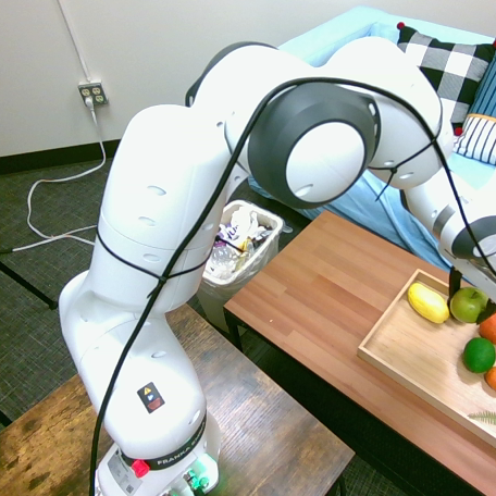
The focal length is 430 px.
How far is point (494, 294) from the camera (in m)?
0.762
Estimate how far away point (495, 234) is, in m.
0.620
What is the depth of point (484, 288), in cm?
77.9
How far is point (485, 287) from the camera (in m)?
0.776
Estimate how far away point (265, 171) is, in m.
0.342
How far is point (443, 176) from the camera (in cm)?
68.0
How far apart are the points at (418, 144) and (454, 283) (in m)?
0.501
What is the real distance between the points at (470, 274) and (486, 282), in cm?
3.7
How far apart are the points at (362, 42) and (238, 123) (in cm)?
15.2
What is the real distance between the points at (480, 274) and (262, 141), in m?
0.594
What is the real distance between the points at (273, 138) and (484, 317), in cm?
66.4
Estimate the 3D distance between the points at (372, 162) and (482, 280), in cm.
43.3
